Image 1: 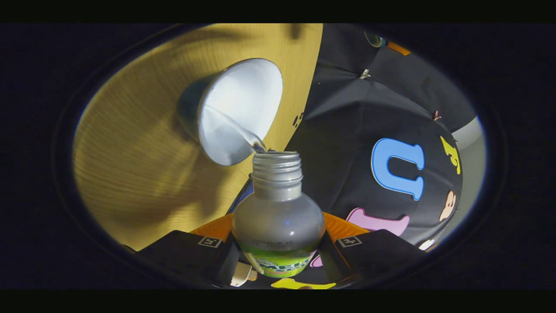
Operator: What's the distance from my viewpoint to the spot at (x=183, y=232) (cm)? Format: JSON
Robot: {"result_cm": 7.8}
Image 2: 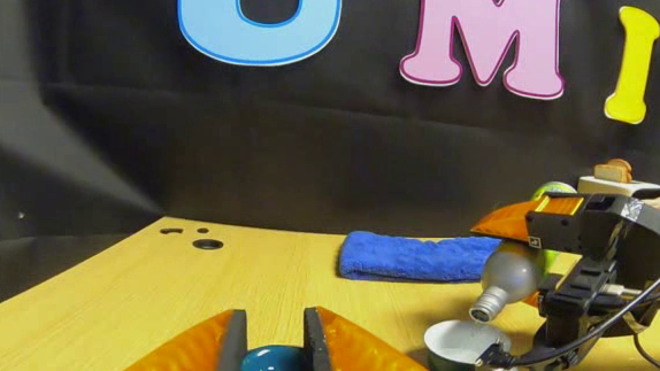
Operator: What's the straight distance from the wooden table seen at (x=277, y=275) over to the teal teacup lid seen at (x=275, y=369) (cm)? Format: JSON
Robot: {"result_cm": 41.6}
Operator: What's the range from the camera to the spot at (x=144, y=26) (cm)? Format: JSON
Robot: {"result_cm": 52.1}
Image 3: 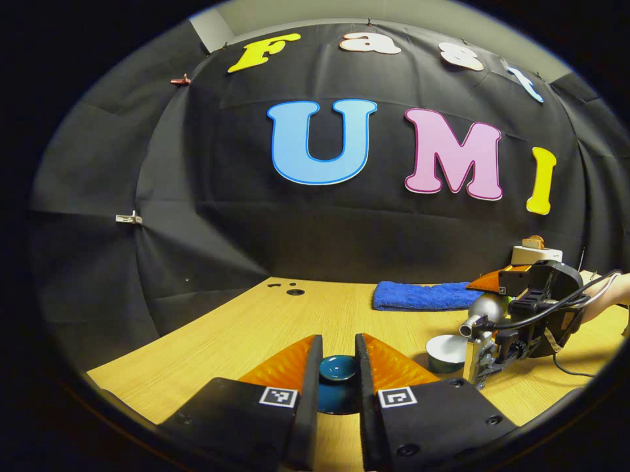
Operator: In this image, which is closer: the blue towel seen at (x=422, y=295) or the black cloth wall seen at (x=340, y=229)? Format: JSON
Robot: {"result": "blue towel"}
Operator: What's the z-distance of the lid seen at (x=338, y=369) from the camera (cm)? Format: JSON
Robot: {"result_cm": 10.1}
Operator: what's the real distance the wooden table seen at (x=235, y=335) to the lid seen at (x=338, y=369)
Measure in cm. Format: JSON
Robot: {"result_cm": 29.7}
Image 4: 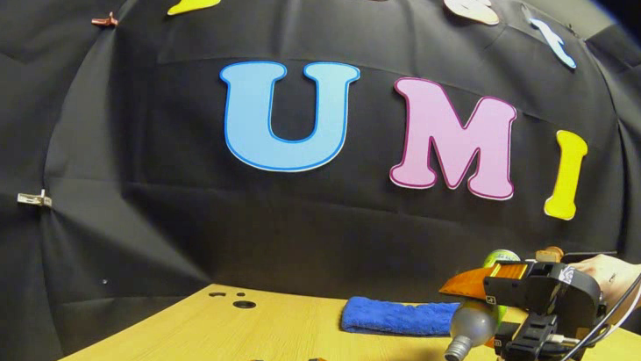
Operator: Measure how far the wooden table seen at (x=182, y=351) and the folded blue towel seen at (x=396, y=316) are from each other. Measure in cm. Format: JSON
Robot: {"result_cm": 43.0}
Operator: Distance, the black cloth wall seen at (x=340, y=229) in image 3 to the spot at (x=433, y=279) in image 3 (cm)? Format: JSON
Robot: {"result_cm": 37.4}
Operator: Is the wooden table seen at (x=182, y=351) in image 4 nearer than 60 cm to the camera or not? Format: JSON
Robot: {"result": true}
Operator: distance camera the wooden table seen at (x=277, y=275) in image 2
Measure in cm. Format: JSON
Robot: {"result_cm": 51.8}
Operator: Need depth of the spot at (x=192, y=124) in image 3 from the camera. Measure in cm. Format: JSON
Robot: {"result_cm": 53.9}
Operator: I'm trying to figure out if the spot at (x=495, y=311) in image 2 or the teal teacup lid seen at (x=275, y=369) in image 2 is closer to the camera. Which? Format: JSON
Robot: {"result": "teal teacup lid seen at (x=275, y=369) in image 2"}
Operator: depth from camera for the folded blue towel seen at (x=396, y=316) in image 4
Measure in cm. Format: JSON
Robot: {"result_cm": 50.9}
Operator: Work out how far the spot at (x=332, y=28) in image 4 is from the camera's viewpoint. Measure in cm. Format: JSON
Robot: {"result_cm": 68.4}
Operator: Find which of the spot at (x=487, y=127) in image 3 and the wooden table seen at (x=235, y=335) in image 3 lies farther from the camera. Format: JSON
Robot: {"result": "spot at (x=487, y=127) in image 3"}
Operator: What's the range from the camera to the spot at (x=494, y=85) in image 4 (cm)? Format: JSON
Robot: {"result_cm": 68.8}
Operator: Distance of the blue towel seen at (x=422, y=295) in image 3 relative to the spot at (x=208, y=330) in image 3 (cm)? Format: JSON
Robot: {"result_cm": 51.2}
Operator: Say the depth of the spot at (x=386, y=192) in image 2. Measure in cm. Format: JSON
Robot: {"result_cm": 69.2}
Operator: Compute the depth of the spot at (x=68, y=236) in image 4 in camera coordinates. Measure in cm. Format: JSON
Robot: {"result_cm": 42.9}
